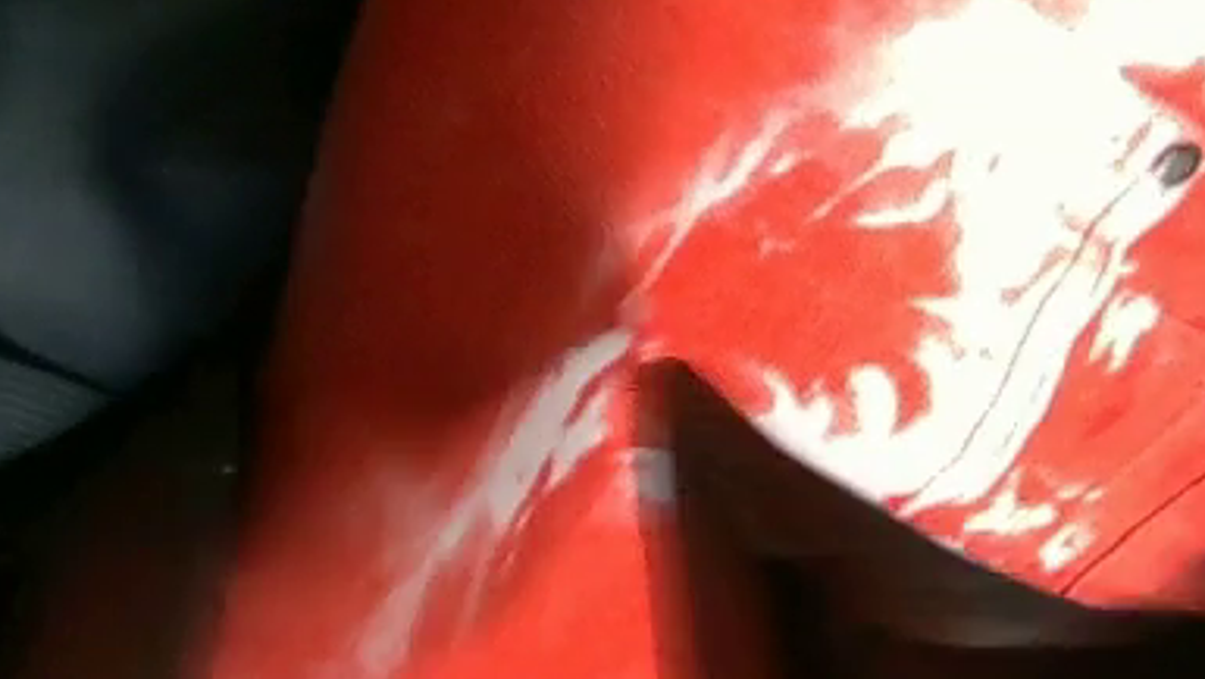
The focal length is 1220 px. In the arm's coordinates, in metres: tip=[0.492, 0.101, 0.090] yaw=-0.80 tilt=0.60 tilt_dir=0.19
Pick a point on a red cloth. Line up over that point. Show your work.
Red cloth: at (921, 17)
Where the gripper would land: (427, 344)
Gap right in the image ≈ 0.072 m
Gap up in the image ≈ 0.036 m
Image right, in the arm's axes = (cos(yaw), sin(yaw)) = (cos(-0.80), sin(-0.80)) = (0.697, -0.717)
Image up, in the arm's axes = (-sin(yaw), cos(yaw)) = (0.717, 0.697)
Move = gap right × image right + gap up × image up = 0.072 × (0.697, -0.717) + 0.036 × (0.717, 0.697) = (0.076, -0.027) m
Target = tip + move = (0.492, 0.101) + (0.076, -0.027) = (0.568, 0.074) m
Distance to move = √(0.076² + (-0.027)²) = 0.081 m
Lined up before moving (within 0.02 m)? 0.081 ≥ 0.02, so no
